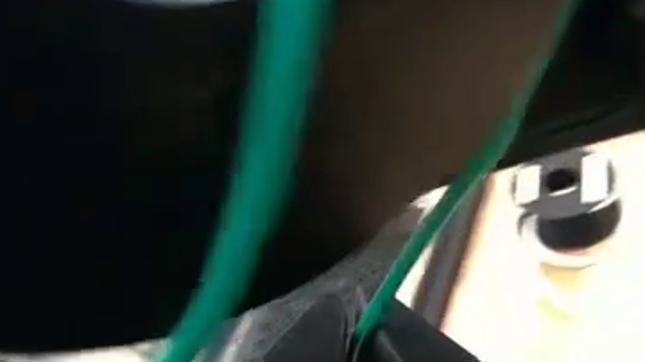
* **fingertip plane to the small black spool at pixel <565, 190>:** 26.5 cm
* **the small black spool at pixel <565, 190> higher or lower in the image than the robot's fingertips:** higher
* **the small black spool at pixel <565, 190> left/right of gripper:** right
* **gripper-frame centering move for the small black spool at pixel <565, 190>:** right: 16.2 cm; down: 5.9 cm
